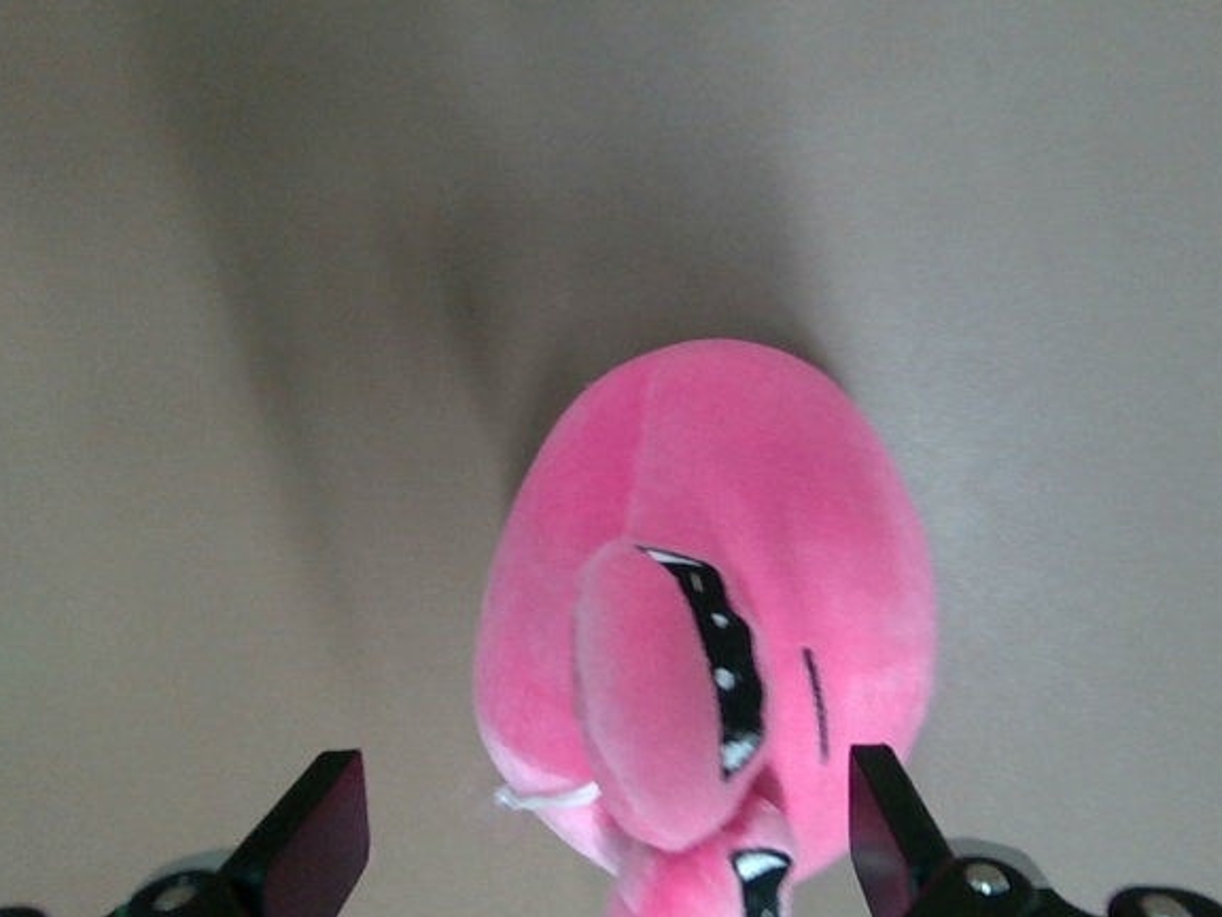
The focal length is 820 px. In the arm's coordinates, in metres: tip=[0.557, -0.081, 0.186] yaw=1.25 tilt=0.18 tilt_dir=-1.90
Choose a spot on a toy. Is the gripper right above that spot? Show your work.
Toy: at (711, 608)
Going straight down, the gripper lands at: (608, 761)
Offset right in the picture ≈ 0.017 m
Offset up in the picture ≈ 0.022 m
Picture right, in the arm's axes = (cos(yaw), sin(yaw)) = (cos(1.25), sin(1.25)) = (0.315, 0.949)
Picture up, in the arm's axes = (-sin(yaw), cos(yaw)) = (-0.949, 0.315)
Move = offset right · picture right + offset up · picture up = 0.017 · (0.315, 0.949) + 0.022 · (-0.949, 0.315) = (-0.016, 0.023) m
Goal = tip + move = (0.557, -0.081) + (-0.016, 0.023) = (0.541, -0.058) m
Distance to move = √((-0.016)² + 0.023²) = 0.028 m
Lined up (within 0.02 m)? 0.028 ≥ 0.02, so no
